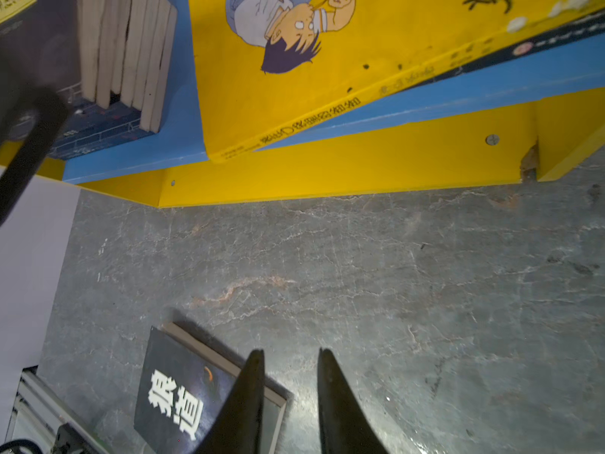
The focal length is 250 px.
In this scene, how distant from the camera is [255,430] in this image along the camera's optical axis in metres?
0.073

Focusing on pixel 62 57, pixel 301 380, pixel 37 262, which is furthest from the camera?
pixel 37 262

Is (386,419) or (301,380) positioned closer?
(386,419)

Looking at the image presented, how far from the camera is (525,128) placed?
22.7 cm

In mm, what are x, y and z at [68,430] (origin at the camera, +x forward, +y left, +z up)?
(440, 416, -337)

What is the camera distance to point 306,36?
0.135 m

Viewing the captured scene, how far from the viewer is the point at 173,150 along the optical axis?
219 mm

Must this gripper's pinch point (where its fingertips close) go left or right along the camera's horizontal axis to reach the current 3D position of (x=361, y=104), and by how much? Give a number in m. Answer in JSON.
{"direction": "right", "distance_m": 0.036}

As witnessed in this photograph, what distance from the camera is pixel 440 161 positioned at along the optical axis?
25.2 centimetres

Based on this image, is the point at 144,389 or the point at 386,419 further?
the point at 144,389

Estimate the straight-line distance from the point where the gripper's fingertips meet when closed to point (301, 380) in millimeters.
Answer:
220

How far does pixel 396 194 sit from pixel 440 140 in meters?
0.061

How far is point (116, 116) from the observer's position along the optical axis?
215mm

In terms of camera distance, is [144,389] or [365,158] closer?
[365,158]

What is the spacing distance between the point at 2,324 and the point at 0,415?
0.642 ft

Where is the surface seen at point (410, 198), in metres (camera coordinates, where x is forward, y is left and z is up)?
(0.267, -0.110, 0.028)

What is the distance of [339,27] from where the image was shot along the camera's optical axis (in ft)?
0.420

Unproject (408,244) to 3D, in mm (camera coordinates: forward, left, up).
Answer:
(262, -105, -16)

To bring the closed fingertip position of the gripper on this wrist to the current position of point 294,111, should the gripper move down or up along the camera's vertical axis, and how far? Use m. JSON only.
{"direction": "up", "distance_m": 0.106}

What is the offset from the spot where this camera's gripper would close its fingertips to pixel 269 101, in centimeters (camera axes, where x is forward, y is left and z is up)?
(4.6, 1.3, 11.4)

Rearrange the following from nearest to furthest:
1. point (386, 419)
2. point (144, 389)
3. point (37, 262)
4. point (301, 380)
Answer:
1. point (386, 419)
2. point (301, 380)
3. point (144, 389)
4. point (37, 262)

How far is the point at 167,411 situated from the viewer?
33.8cm

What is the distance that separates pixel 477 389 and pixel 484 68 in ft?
0.748

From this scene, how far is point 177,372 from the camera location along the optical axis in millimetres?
332

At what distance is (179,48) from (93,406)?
55.4 cm

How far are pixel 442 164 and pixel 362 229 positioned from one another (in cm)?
9.6

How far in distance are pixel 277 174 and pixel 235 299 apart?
0.543 ft
